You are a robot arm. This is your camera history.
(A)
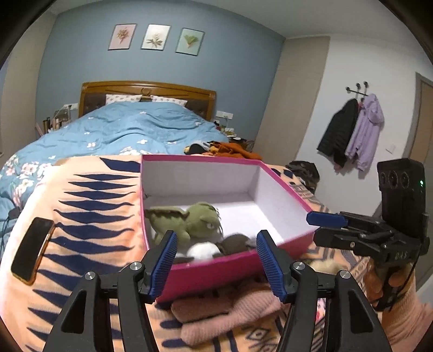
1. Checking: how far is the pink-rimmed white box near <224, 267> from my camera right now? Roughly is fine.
17 cm
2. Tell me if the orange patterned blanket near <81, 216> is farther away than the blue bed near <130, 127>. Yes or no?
No
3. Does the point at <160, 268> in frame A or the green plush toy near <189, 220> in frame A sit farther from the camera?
The green plush toy near <189, 220> in frame A
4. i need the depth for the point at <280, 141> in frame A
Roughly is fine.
203 cm
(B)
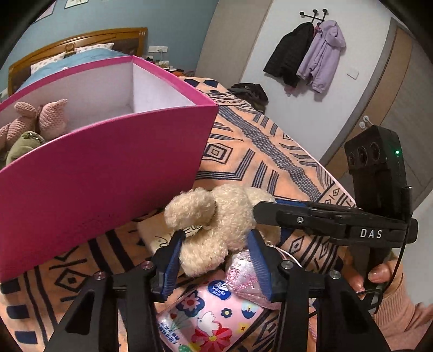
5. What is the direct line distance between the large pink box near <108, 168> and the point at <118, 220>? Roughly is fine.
7 cm
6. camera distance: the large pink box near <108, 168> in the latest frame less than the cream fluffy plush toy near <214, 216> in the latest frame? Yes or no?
Yes
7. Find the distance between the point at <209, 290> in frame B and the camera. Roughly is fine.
11 cm
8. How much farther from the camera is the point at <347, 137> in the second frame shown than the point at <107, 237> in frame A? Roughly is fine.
71 cm
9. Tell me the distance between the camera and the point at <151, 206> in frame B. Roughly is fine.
15 cm
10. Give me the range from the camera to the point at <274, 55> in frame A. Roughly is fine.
177 cm
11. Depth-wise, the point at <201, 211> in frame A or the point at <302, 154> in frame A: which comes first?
The point at <201, 211> in frame A
